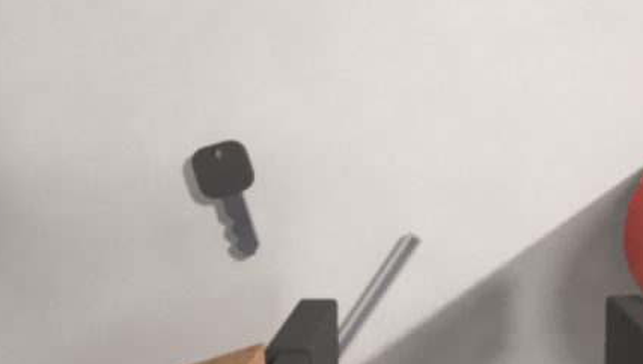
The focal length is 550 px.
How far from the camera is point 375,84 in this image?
20.3 centimetres

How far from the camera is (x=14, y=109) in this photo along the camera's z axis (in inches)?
9.08

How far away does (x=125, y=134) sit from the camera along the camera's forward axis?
224 mm

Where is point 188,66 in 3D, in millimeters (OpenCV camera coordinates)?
(-46, -43, 216)

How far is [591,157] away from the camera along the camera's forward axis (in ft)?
0.627

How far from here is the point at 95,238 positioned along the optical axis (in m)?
0.232

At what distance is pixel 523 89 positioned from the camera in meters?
0.193

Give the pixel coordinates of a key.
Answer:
(229, 187)

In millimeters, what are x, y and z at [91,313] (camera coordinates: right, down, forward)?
(-83, 49, 236)

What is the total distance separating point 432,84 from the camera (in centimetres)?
19.9

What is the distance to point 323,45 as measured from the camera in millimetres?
205
